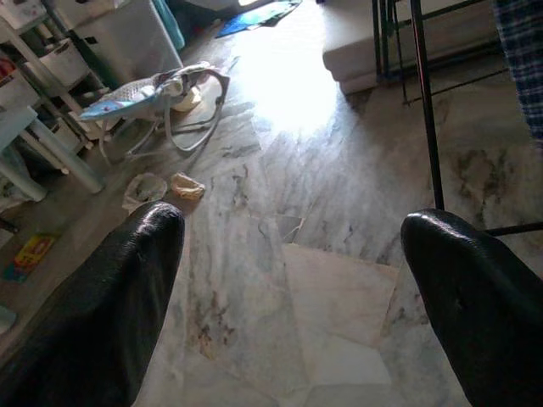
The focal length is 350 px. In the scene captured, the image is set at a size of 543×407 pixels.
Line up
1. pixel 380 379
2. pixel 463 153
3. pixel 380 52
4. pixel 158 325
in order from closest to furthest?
pixel 158 325 < pixel 380 379 < pixel 463 153 < pixel 380 52

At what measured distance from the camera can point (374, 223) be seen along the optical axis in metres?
0.940

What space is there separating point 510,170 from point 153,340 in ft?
3.491

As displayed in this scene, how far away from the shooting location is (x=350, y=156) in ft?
3.792

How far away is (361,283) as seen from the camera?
0.842 meters

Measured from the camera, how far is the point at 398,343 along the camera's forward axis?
724 millimetres

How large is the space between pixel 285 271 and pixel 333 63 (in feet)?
2.726

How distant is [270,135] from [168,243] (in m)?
1.345

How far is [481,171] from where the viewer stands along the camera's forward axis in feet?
3.071

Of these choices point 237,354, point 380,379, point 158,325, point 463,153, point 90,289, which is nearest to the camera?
point 90,289

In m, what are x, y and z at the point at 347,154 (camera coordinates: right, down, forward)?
(0.244, -0.160, 1.167)

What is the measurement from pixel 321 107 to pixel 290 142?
22.2 centimetres

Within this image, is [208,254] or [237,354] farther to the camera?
[208,254]

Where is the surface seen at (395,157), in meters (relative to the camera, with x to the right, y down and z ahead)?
(0.379, -0.140, 1.081)

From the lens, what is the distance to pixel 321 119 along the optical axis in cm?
135.0

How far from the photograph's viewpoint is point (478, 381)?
7.0cm

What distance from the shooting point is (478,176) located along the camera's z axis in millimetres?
929

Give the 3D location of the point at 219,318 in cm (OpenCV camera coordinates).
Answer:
(-14.8, 30.8, 90.6)

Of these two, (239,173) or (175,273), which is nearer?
(175,273)

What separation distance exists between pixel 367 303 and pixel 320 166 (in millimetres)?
518

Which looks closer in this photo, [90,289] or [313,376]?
[90,289]

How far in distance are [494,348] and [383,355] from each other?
0.742 m

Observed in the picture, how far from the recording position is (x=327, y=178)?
3.679ft
